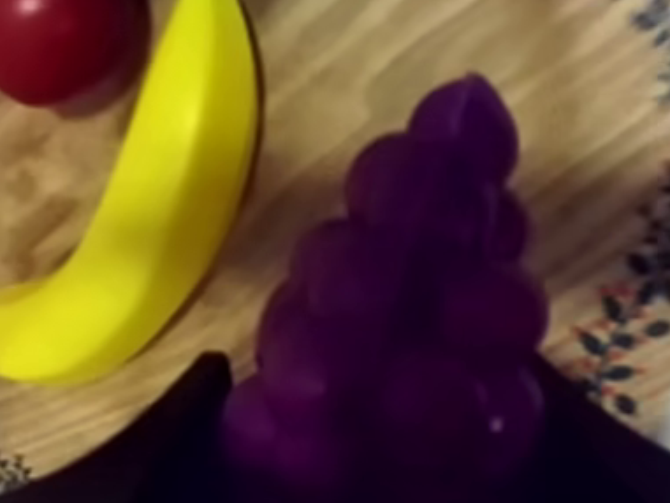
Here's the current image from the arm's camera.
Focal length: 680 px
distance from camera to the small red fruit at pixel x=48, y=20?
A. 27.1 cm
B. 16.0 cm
B
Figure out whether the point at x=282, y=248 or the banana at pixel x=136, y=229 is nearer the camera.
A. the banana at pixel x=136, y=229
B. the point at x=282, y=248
A
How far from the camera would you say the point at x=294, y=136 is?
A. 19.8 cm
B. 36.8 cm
A
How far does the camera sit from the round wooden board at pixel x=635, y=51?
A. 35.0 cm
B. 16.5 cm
B
